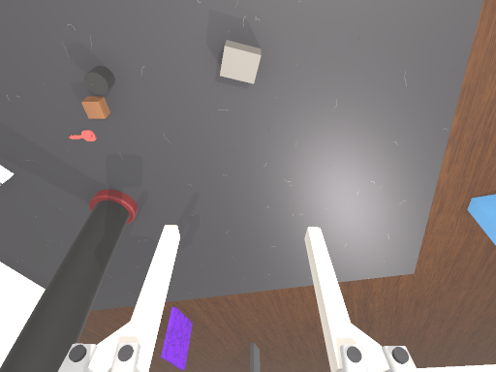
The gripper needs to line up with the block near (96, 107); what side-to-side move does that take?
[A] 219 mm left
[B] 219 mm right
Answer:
[A]
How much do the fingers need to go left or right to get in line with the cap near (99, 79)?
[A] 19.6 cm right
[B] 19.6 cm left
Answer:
[B]
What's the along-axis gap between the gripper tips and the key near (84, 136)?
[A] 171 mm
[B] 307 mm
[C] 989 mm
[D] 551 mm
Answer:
[B]
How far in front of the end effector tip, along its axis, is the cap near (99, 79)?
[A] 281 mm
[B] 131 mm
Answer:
[A]
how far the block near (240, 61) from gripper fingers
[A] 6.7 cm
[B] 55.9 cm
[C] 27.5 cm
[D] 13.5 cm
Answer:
[C]
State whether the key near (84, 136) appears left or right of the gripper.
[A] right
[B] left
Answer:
[B]
